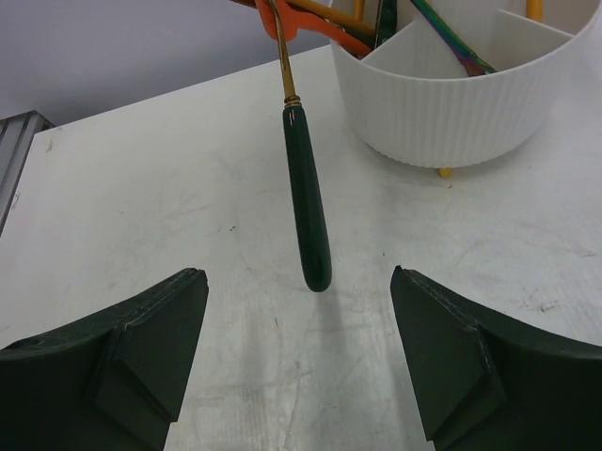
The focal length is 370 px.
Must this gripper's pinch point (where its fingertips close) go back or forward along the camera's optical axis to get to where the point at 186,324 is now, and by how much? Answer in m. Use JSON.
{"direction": "back", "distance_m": 0.026}

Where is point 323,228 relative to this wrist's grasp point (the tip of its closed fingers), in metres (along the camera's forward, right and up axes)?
(0.014, 0.013, 0.017)

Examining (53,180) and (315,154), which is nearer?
(315,154)

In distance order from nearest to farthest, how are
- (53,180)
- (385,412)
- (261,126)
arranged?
(385,412), (261,126), (53,180)

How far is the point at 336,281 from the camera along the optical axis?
24.7 centimetres

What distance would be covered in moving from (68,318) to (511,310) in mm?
311

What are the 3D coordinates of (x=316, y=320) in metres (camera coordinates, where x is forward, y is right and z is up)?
(0.237, 0.011, -0.062)

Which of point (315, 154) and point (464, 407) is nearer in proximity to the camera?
point (464, 407)

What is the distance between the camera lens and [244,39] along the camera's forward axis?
385 mm

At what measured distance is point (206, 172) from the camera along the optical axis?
323mm

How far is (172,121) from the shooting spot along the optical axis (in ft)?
1.208

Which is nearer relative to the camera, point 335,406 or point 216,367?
point 335,406

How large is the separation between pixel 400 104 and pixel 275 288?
14.1 cm

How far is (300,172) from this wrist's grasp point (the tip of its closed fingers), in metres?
0.042

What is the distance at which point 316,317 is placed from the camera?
238mm

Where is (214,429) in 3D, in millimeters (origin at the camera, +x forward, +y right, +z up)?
(220, -50, -123)

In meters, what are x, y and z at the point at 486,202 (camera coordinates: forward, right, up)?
(0.248, 0.126, 0.015)

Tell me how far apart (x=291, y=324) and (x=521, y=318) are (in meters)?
0.136

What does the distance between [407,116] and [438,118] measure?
1.7cm

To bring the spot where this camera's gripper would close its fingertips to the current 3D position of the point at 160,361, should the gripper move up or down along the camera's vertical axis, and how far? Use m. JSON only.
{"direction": "down", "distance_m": 0.019}

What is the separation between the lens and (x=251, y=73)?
1.229 ft

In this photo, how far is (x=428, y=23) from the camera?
0.212 metres

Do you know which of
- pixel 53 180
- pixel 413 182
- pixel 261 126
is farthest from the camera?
pixel 53 180

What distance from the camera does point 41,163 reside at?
0.386m

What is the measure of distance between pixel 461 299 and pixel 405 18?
18.6 cm

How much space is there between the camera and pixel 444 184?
26.2 centimetres

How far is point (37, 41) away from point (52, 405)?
1.427 feet
